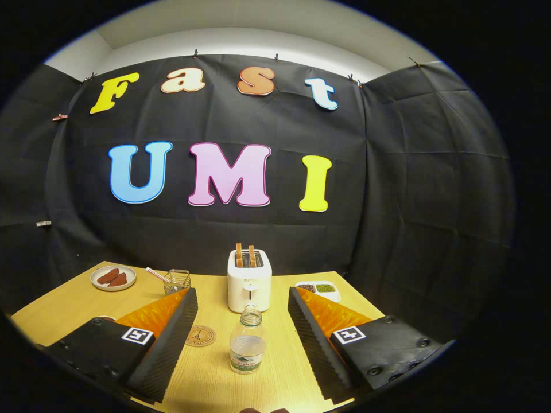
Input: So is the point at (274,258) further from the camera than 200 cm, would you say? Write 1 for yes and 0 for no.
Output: 0
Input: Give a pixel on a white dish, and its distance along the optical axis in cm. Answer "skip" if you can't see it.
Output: (319,288), 61.0 cm
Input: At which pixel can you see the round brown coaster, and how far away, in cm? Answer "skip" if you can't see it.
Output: (201,335), 32.6 cm
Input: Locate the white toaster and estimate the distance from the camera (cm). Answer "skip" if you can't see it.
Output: (249,281), 44.9 cm
